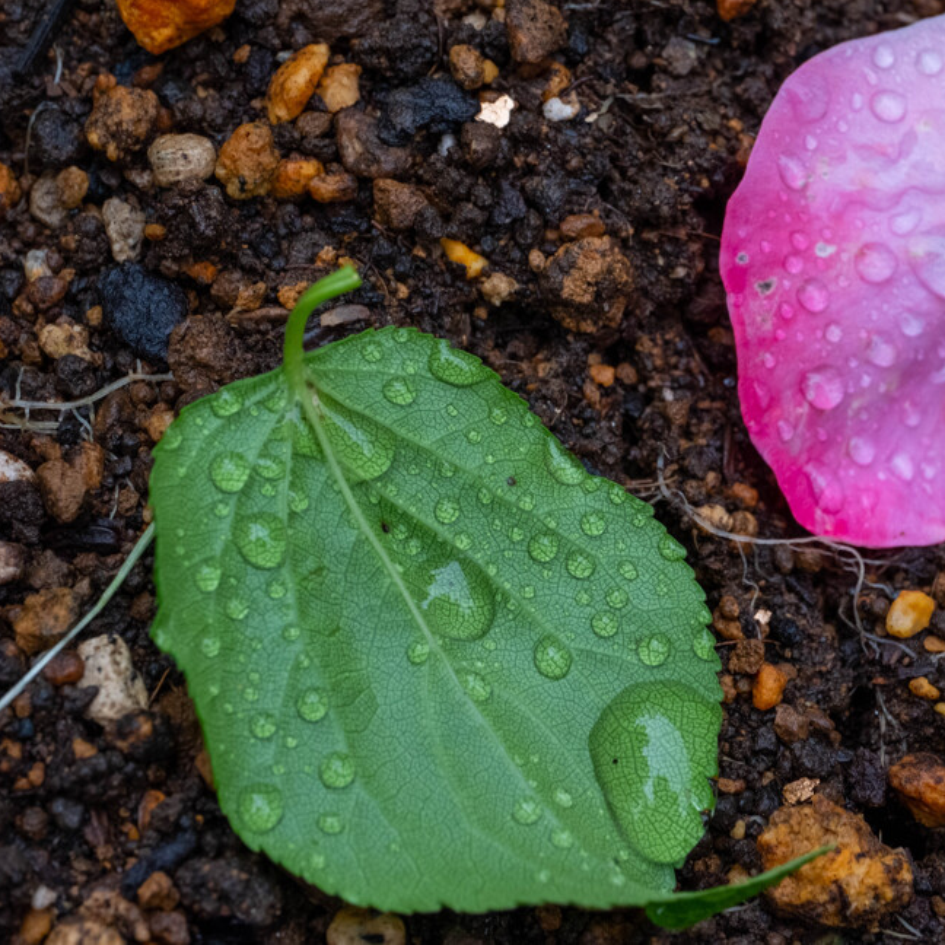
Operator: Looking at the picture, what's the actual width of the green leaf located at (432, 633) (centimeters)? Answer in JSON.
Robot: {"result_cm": 4.2}
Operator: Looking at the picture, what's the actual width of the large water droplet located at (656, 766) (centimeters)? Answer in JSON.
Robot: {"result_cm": 0.8}
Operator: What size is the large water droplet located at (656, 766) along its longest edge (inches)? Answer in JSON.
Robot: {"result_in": 0.4}
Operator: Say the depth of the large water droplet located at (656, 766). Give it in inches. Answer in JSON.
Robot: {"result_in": 4.1}
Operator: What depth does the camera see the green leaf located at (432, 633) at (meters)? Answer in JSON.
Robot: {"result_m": 0.104}
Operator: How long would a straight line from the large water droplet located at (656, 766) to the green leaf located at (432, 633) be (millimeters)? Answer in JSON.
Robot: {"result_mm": 16}
